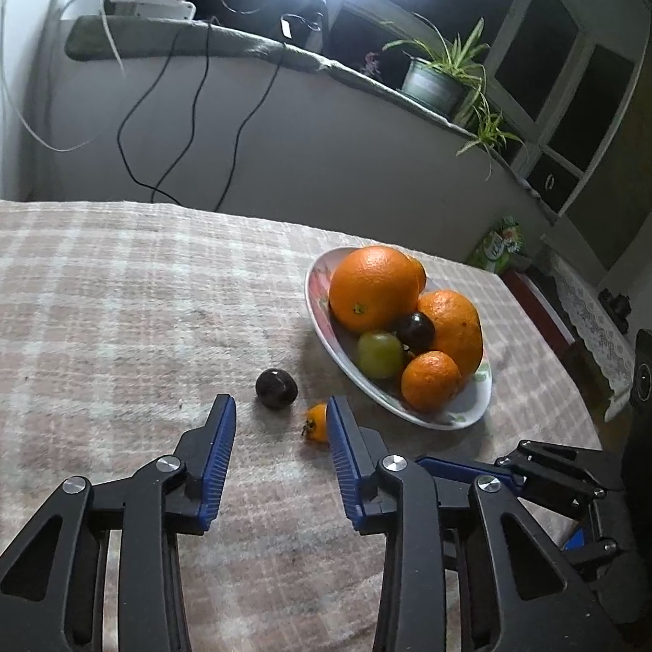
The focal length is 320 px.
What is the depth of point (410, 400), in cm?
18.1
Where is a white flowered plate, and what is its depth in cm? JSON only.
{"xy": [469, 405], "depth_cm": 20.5}
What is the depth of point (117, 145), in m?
0.417
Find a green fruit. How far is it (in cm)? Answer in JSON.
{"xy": [379, 348], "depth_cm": 19.3}
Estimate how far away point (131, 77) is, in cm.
34.1
